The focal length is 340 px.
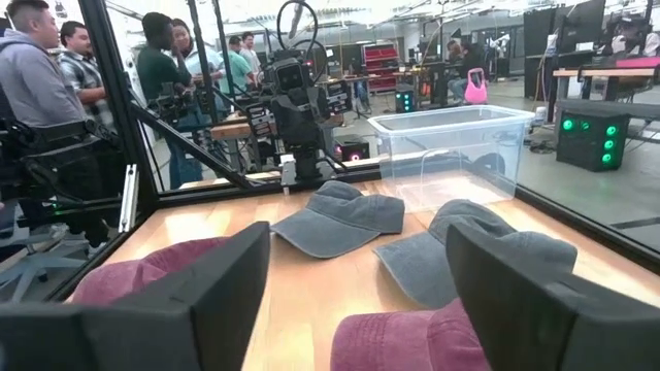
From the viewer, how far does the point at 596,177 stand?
9.464 feet

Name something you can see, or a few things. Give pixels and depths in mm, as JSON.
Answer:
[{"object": "maroon cap", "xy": [413, 340], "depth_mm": 260}]

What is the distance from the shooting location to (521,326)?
0.236 ft

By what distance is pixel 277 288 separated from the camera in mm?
422

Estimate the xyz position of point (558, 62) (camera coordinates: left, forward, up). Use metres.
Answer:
(-2.689, 3.904, 1.463)

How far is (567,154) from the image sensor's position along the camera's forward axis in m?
3.33

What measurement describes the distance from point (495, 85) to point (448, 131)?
16.294ft

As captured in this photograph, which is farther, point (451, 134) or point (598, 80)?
point (598, 80)

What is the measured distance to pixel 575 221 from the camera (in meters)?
0.47

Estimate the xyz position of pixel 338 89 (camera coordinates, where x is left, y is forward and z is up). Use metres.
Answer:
(-0.017, 0.611, 0.178)

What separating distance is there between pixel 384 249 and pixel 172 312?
14.30 inches

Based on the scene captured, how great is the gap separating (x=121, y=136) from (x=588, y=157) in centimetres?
376.0

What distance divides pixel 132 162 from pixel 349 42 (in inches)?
158.34

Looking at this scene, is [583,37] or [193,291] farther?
[583,37]

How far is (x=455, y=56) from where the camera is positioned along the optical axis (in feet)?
14.80

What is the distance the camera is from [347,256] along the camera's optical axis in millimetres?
477

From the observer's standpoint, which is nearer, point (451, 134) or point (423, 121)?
point (451, 134)

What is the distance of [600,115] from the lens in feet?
9.84
